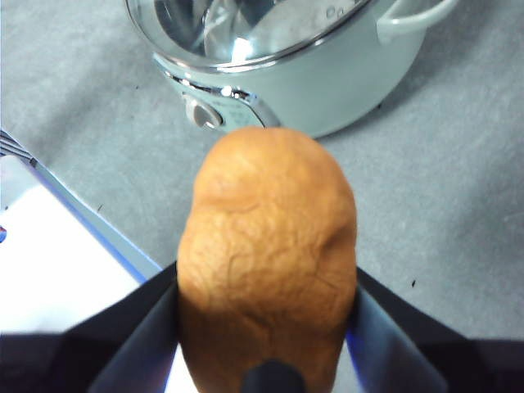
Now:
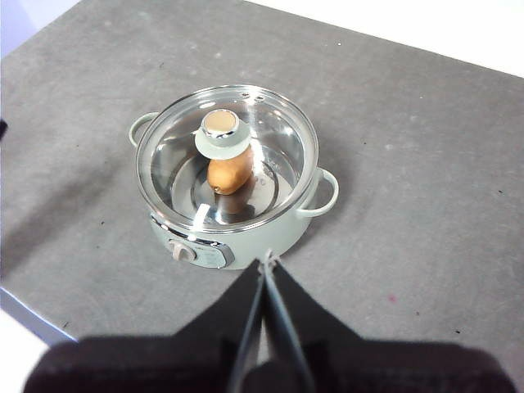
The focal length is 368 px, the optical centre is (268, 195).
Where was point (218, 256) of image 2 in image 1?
[249, 117]
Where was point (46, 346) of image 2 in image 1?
[82, 230]
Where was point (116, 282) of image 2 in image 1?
[150, 159]
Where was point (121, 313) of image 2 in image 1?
[155, 197]
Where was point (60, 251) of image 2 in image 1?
[95, 124]
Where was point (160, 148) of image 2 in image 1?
out of view
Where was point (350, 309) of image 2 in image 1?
[476, 204]
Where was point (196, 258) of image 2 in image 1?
[222, 122]
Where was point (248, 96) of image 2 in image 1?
out of view
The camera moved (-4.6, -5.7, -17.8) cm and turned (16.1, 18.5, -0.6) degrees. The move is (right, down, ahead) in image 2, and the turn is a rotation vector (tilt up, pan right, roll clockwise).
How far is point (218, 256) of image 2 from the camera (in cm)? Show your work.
Same point in image 1: (249, 117)
Lens distortion: small
Corrected for the turn = (249, 117) rotated by (-16.1, -18.5, 0.6) degrees = (125, 220)
Shift in x = 125 − 218 = -93 px
Pixels from centre = 125 − 268 = -143 px
Depth = (focal length × move right − pixels from centre × move ahead) / shift = (368 × (-4.6) − (-143) × (-17.8)) / (-93) = (-1692.8 − 2545.4) / (-93) = -4238.2 / (-93) = 45.6 cm
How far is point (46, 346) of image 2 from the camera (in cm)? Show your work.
Same point in image 1: (82, 230)
Lens distortion: small
Corrected for the turn = (82, 230) rotated by (-16.1, -18.5, 0.6) degrees = (-133, 365)
Shift in x = -133 − 46 = -179 px
Pixels from centre = -133 − 268 = -401 px
Depth = (focal length × move right − pixels from centre × move ahead) / shift = (368 × (-4.6) − (-401) × (-17.8)) / (-179) = (-1692.8 − 7137.8) / (-179) = -8830.6 / (-179) = 49.3 cm
